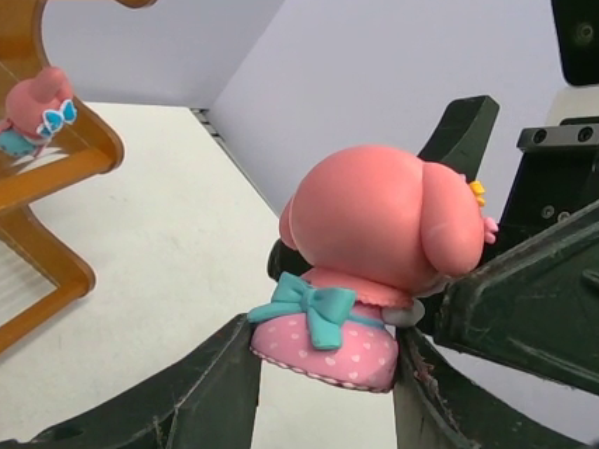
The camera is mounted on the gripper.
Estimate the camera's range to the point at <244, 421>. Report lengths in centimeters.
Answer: 12.2 centimeters.
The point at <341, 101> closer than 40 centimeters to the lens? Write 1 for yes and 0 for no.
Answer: 0
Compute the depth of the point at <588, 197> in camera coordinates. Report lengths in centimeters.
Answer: 18.3 centimeters.
